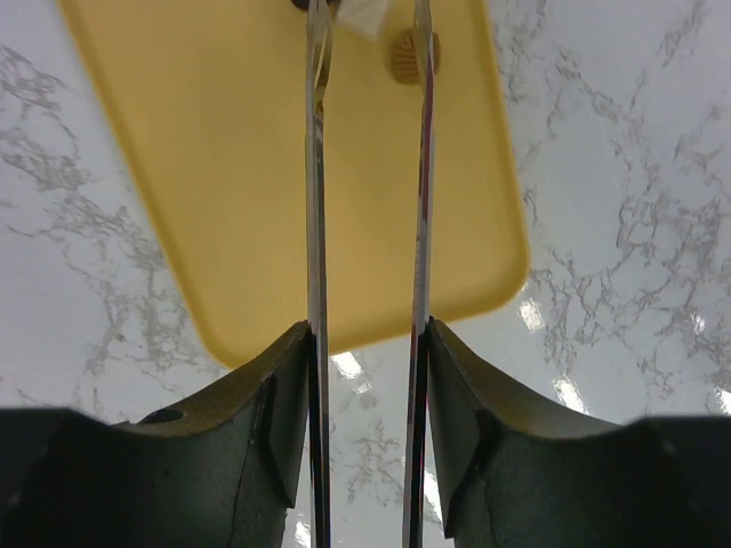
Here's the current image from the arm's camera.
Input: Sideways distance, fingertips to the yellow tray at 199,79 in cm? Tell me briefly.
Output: Approximately 9.7 cm to the left.
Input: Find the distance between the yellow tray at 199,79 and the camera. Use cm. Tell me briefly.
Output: Around 25.5 cm.
